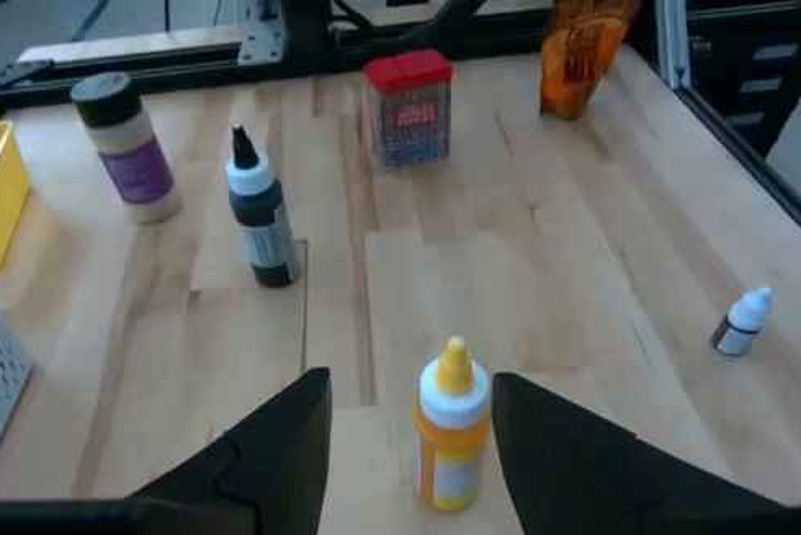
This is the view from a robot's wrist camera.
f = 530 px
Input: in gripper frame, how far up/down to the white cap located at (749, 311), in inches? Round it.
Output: 2 inches down
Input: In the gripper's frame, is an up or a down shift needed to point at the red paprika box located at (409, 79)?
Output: up
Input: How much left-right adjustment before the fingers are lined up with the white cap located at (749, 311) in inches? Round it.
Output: 8 inches right
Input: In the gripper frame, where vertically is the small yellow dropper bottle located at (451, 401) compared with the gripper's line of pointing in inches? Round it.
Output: 2 inches down
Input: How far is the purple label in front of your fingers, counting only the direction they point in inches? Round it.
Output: 13 inches
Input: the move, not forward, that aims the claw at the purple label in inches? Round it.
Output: 7 inches left and 0 inches up
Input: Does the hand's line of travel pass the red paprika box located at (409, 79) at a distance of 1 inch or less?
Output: no
